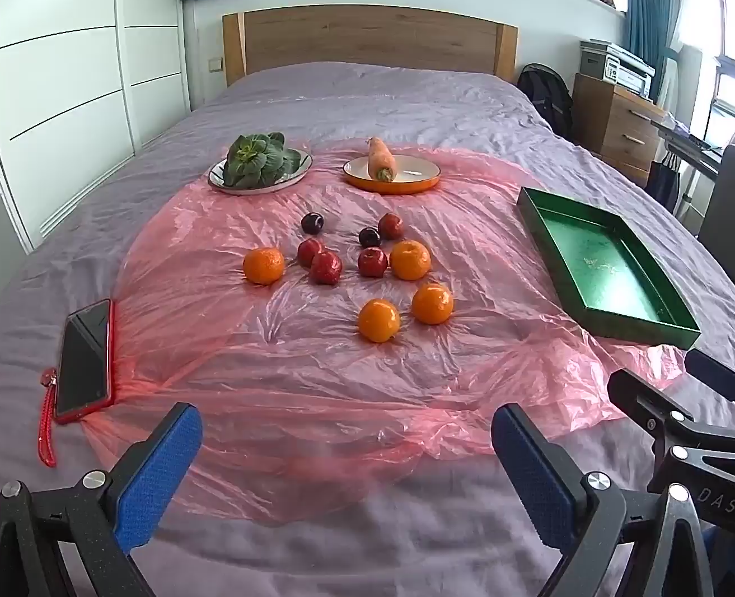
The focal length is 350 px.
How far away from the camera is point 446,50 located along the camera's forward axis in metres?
1.427

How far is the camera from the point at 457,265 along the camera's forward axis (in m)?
0.379

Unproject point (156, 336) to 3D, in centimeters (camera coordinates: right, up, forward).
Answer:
(-20.4, -3.7, 28.7)

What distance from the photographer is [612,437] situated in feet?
0.740

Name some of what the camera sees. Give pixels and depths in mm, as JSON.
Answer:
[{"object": "phone", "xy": [84, 360], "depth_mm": 263}, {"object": "pink plastic sheet", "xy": [286, 377], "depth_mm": 264}, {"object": "bedspread", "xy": [342, 545], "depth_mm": 174}]

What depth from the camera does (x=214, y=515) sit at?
0.593 feet

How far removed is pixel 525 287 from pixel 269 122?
83.3cm

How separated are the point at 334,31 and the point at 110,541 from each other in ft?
6.388

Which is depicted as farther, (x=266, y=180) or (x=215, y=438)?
(x=266, y=180)

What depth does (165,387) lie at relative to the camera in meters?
0.248

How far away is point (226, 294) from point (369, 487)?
9.16 inches

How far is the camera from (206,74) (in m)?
1.503

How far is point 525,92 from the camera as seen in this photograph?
4.860 feet

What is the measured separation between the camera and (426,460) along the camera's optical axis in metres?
0.219

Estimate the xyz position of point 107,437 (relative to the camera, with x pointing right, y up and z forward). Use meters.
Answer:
(-0.210, -0.113, 0.203)

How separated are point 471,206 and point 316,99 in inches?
36.07

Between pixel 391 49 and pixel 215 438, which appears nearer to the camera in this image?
pixel 215 438
